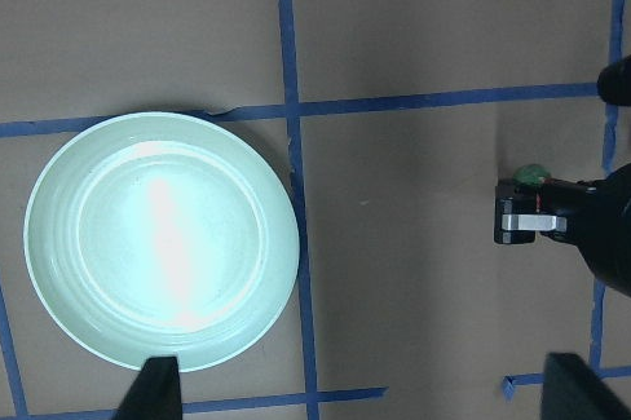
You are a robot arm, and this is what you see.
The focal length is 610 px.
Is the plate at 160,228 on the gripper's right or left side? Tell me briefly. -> Going by the photo, left.
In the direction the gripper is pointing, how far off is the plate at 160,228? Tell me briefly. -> Roughly 29.2 cm.
